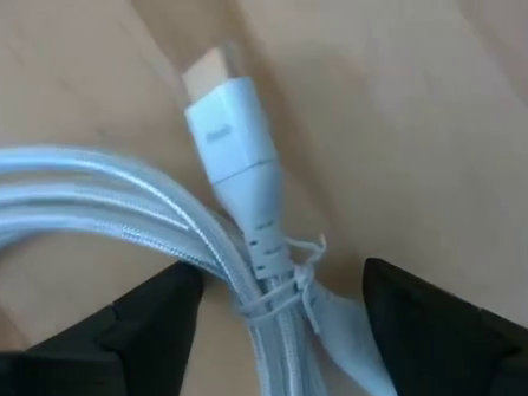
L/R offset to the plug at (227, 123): Left 1.5 cm.
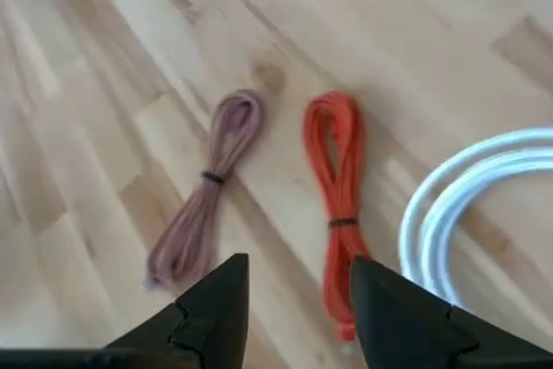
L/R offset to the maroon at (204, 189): Left 5.9 cm.
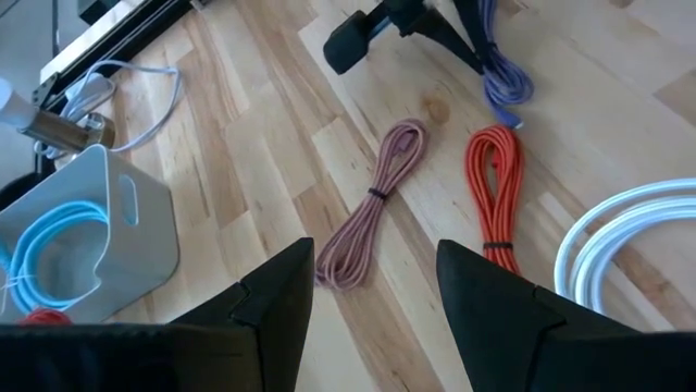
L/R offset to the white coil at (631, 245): Right 16.5 cm.
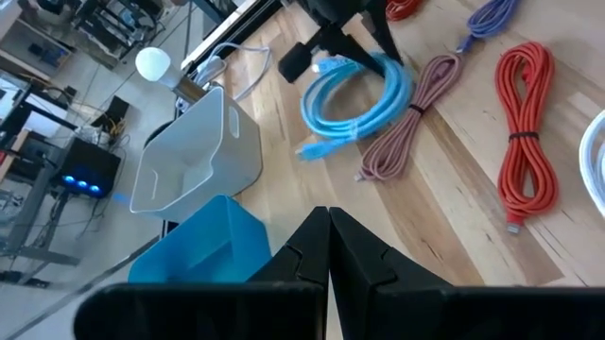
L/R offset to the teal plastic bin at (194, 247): Left 15.6 cm.
